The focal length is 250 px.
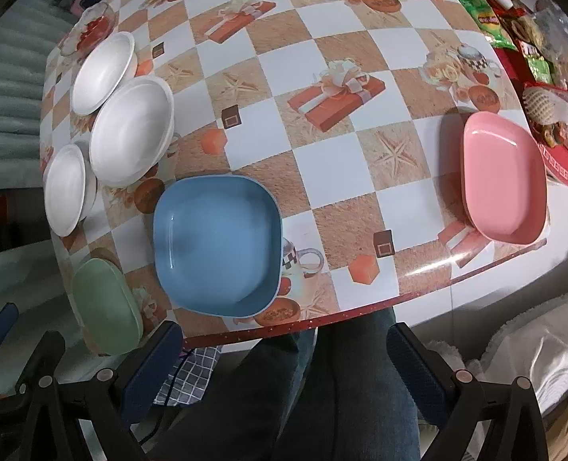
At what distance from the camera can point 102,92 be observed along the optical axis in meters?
0.249

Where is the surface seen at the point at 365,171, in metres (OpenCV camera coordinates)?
(0.083, -0.062, 0.238)

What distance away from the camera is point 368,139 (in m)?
0.235

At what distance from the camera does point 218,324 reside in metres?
0.266

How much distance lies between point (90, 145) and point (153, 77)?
0.402ft

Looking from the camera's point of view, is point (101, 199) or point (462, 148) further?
point (101, 199)

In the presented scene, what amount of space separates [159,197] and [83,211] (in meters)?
0.143

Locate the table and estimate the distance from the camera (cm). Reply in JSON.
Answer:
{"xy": [360, 52], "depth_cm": 22.5}

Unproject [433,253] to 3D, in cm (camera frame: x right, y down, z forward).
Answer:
(16.6, 2.3, 23.4)

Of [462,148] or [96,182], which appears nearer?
[462,148]

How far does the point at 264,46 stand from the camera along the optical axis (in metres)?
0.236

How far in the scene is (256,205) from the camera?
0.246 m

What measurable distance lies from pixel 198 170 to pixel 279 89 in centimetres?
12.7

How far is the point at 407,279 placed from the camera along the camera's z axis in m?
0.239

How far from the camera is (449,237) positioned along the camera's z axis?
231 millimetres

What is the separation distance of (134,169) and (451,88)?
16.14 inches

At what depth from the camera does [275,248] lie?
244 mm
